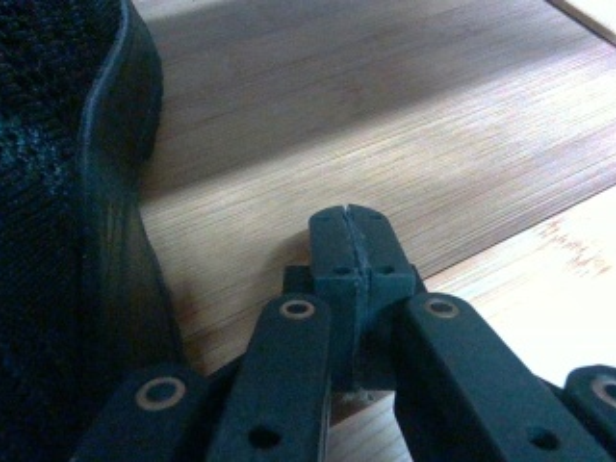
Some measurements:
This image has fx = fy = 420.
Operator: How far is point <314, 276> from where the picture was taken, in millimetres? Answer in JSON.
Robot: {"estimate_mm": 75}
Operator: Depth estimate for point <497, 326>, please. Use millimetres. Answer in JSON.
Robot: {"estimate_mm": 103}
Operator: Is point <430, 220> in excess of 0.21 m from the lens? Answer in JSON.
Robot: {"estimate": false}
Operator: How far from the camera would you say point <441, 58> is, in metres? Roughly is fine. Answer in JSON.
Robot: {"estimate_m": 0.16}
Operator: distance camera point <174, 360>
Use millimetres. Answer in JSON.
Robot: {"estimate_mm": 87}
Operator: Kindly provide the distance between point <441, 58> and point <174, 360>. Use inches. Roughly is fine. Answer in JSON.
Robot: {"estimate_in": 6}
